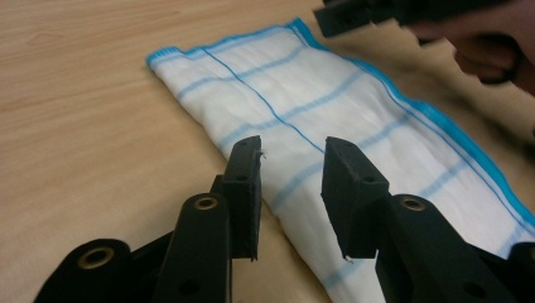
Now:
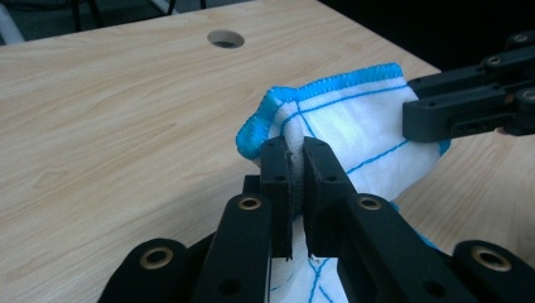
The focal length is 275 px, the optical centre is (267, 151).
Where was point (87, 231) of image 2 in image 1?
[78, 85]
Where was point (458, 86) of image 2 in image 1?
moved
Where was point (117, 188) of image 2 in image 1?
[113, 55]
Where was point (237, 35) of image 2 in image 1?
out of view
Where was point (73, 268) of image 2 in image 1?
[61, 112]
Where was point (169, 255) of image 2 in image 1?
on the gripper
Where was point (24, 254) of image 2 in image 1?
[13, 94]
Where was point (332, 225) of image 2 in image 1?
on the gripper
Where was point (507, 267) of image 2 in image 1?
on the gripper
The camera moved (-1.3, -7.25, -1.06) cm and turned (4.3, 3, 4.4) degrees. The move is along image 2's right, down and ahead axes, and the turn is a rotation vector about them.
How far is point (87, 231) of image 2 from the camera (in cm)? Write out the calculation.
Same point in image 1: (78, 85)
Lens distortion: small
Without the rotation = (78, 85) rotated by (-4.3, -3, -4.4) degrees = (55, 120)
Disparity in y = 120 - 231 = -111 px
Pixels from centre = 120 - 151 = -31 px
Depth = (focal length · move down - pixels from centre · move ahead) / disparity = (275 · (-7.25) - (-31) · (-1.06)) / (-111) = (-1993.75 - 32.86) / (-111) = -2026.61 / (-111) = 18.3 cm
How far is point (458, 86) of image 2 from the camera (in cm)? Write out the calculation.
Same point in image 1: it moved, so can't triangulate
Depth by eye ≈ 13.5 cm
